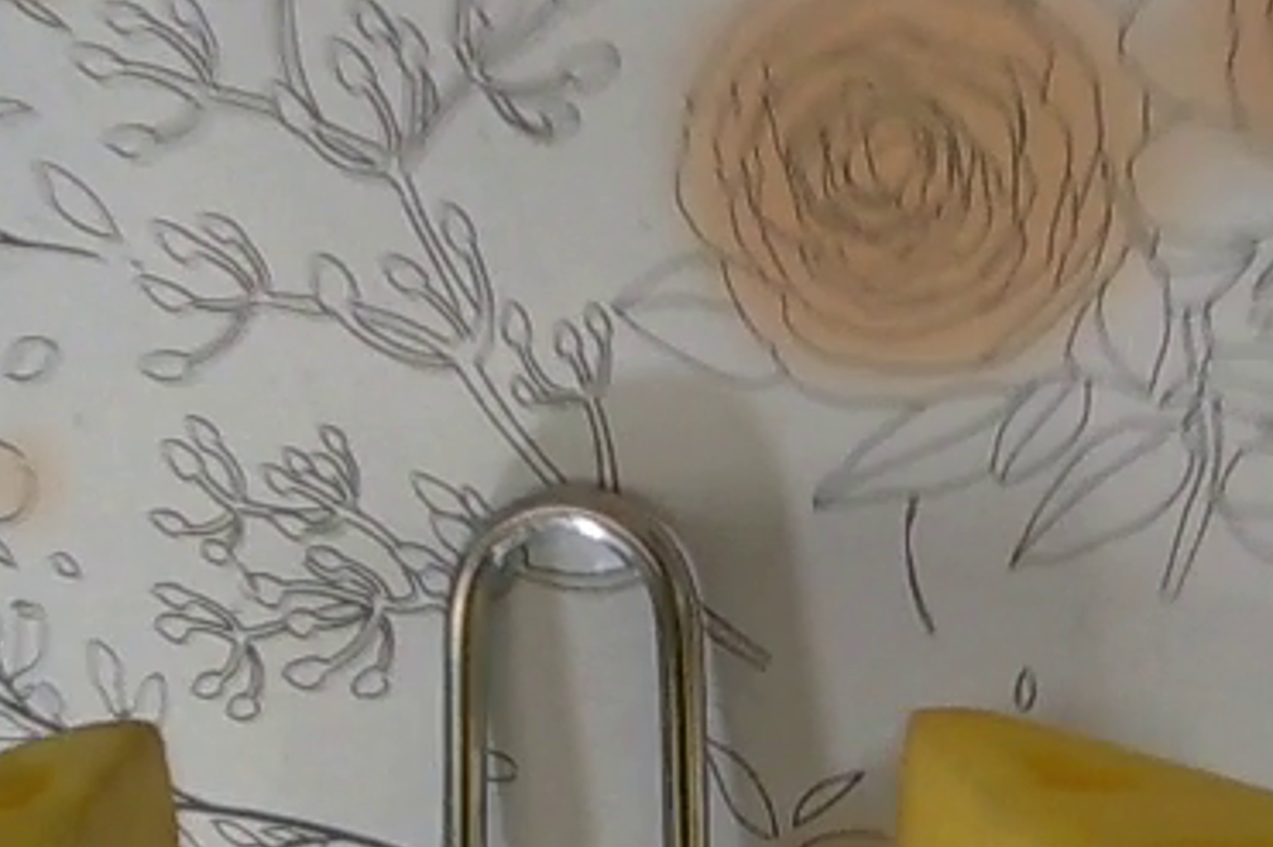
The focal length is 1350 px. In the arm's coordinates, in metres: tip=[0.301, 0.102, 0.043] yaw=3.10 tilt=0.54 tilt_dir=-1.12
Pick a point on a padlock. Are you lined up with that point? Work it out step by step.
Padlock: pixel (615, 522)
Going straight down, the gripper lands at: (627, 665)
Offset right in the image ≈ -0.001 m
Offset up in the image ≈ 0.013 m
Image right, in the arm's axes = (cos(yaw), sin(yaw)) = (cos(3.10), sin(3.10)) = (-0.999, 0.042)
Image up, in the arm's axes = (-sin(yaw), cos(yaw)) = (-0.042, -0.999)
Move = offset right × image right + offset up × image up = -0.001 × (-0.999, 0.042) + 0.013 × (-0.042, -0.999) = (0.000, -0.013) m
New position = tip + move = (0.301, 0.102) + (0.000, -0.013) = (0.301, 0.089) m
Distance to move = √(0.000² + (-0.013)²) = 0.013 m
Lined up (within 0.02 m)? 0.013 < 0.02, so yes
